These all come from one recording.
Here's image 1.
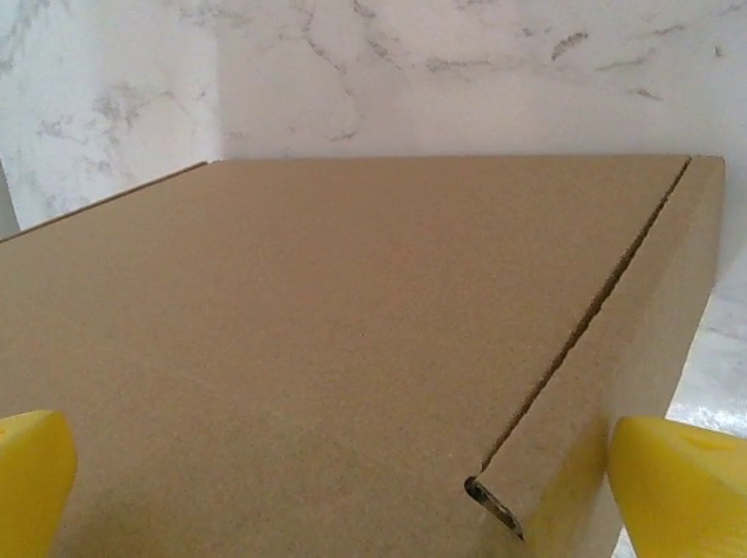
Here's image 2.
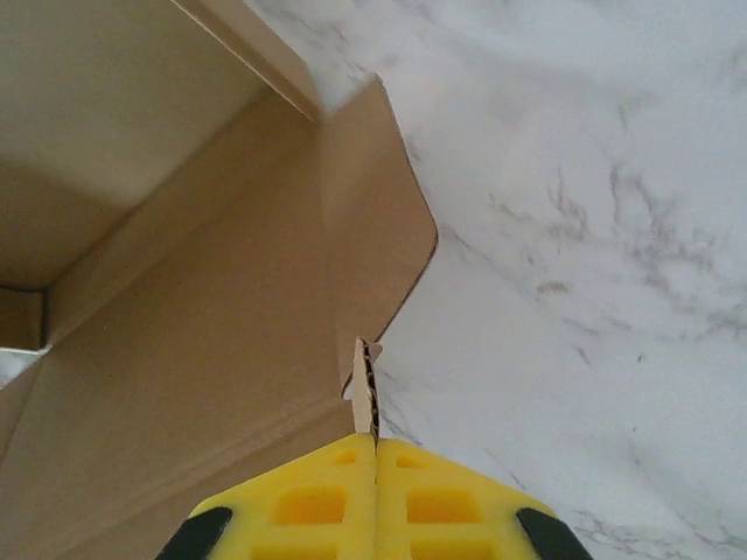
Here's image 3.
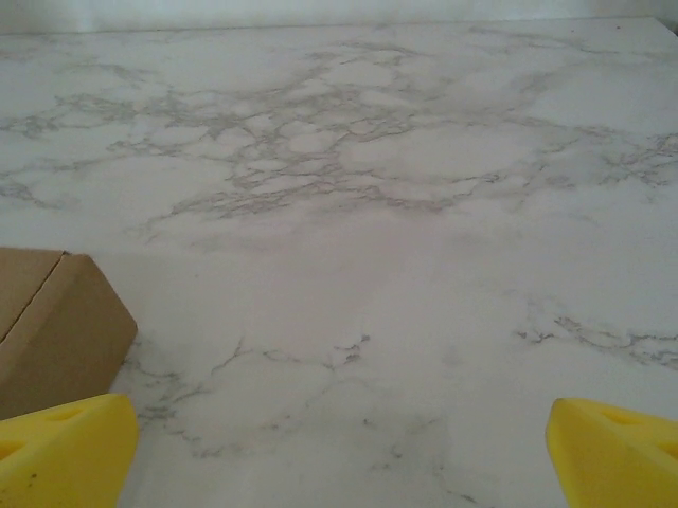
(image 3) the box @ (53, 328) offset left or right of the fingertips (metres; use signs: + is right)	-0.095
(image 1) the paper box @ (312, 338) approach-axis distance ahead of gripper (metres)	0.040
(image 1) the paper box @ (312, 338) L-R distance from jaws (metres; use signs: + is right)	-0.007
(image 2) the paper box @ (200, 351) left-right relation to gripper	left
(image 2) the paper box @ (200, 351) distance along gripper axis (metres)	0.141
